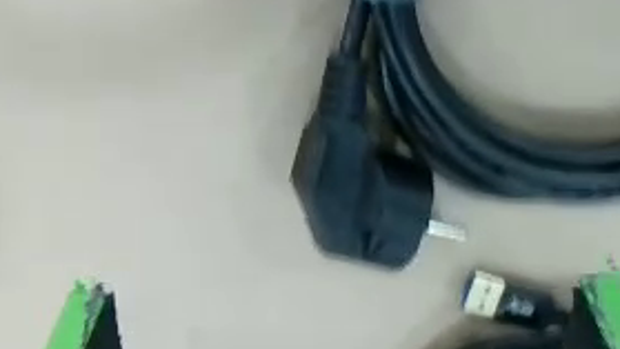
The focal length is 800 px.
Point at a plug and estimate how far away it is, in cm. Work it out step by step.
Location: (365, 196)
Opposite edges: (318, 96), (402, 265)
Size in the image = √((402 − 318)² + (265 − 96)²) = 189 px
True size ≈ 5.8 cm
Distance from the camera = focal length × true size / size in the image = 800 × 5.8 / 189 = 24.6 cm
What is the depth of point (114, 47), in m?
0.242
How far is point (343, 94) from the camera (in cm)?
23.4
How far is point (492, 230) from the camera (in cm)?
27.2
